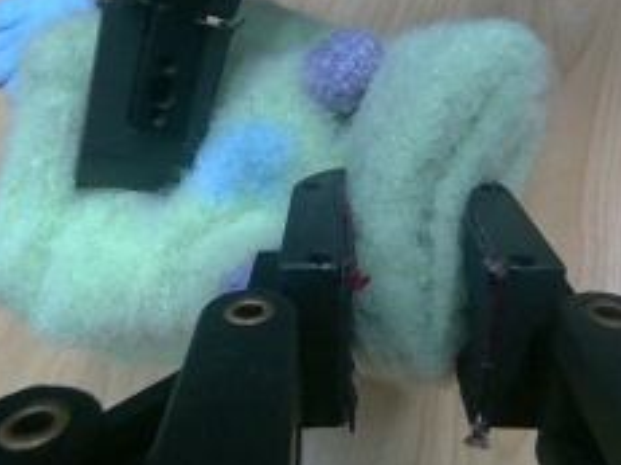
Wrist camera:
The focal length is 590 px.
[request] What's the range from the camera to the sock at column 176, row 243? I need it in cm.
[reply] 9.9 cm.
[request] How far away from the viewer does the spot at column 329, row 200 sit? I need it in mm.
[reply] 89 mm.
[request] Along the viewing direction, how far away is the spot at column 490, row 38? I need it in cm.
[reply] 8.6 cm.
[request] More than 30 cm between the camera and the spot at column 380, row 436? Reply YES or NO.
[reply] NO.
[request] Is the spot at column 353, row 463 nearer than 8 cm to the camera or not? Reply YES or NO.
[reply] NO.
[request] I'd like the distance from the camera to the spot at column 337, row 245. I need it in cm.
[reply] 7.7 cm.
